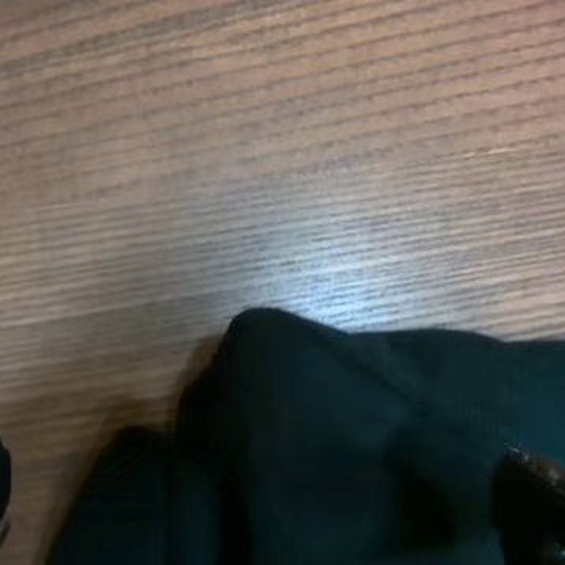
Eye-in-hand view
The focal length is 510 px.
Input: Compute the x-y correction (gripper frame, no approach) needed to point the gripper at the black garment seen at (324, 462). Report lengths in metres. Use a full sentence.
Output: The in-plane displacement from the gripper axis to the black garment seen at (324, 462) amounts to 0.023 m right and 0.048 m down.
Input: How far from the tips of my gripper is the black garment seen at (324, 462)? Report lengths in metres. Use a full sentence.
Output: The gap from the gripper tips to the black garment seen at (324, 462) is around 0.072 m.
